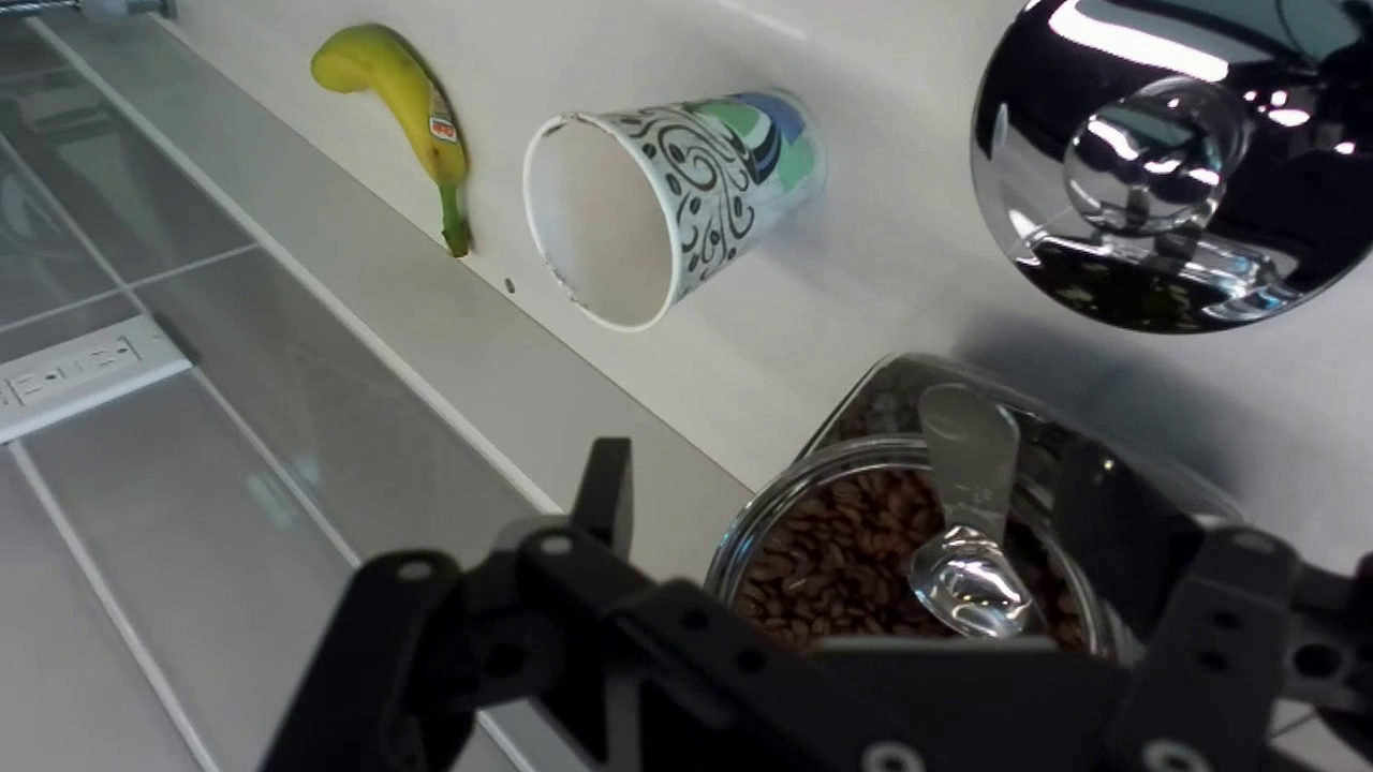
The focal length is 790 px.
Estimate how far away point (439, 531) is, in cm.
47.8
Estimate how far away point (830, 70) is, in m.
0.34
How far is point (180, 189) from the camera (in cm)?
70.6
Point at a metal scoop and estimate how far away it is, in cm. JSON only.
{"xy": [970, 588], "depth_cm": 24.0}
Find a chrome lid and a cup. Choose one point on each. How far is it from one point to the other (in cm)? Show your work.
Chrome lid: pixel (1175, 114), depth ~ 24.6 cm
Cup: pixel (665, 186), depth ~ 28.0 cm
Gap in the image plane ~ 16.1 cm
Depth gap = 28.0 - 24.6 = 3.4 cm
Straight-line distance = sqrt(gap in the image plane**2 + depth gap**2) = sqrt(16.1**2 + 3.4**2) = 16.5 cm
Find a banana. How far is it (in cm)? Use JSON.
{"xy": [365, 60], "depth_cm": 55.2}
